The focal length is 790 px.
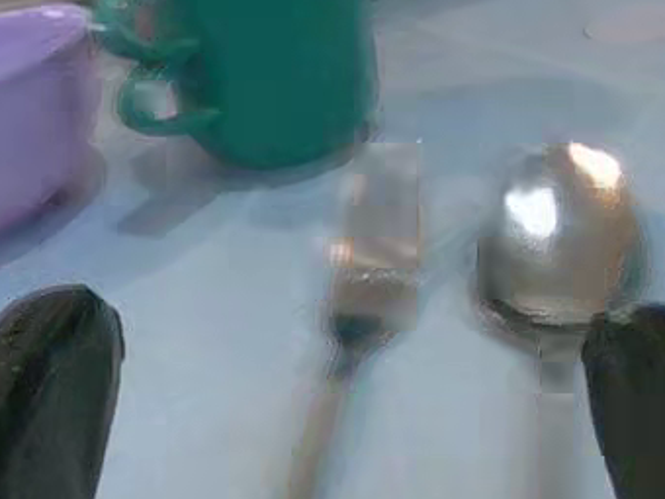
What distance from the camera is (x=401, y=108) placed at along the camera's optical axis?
0.326 meters

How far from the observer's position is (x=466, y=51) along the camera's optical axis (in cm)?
37.1

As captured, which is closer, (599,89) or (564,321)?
(564,321)

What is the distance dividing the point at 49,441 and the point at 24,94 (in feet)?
0.639

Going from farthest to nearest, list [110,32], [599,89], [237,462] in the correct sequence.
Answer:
[599,89]
[110,32]
[237,462]

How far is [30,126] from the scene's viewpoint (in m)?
0.250

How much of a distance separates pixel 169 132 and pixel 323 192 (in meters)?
0.056

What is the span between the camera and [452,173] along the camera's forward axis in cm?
26.6

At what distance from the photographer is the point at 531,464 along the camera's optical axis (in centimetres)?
15.2

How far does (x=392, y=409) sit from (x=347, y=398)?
1.2 cm

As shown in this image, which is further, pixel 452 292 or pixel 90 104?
pixel 90 104

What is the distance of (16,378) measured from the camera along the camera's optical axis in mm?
72

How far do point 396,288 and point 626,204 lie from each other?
5.8 cm

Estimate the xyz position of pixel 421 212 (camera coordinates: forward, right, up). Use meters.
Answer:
(0.243, 0.026, 0.011)

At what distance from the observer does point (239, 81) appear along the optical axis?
0.261m

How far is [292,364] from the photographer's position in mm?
195

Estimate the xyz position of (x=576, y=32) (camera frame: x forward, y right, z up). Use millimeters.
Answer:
(361, 107, 95)
